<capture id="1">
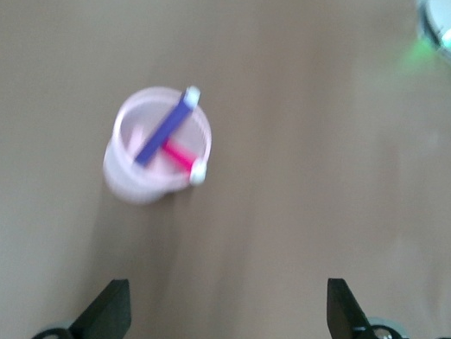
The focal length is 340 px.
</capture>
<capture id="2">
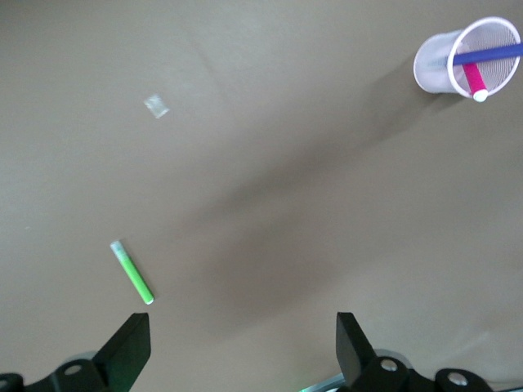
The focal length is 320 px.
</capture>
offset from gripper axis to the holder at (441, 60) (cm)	right: 23.9, then up: 21.9
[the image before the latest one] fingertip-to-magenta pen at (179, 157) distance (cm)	19.2
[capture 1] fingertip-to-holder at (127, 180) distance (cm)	18.9
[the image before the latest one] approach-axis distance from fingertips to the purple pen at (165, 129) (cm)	15.4
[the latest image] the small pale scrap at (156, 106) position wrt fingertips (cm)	left: 15.0, then up: 17.3, then forward: 32.0
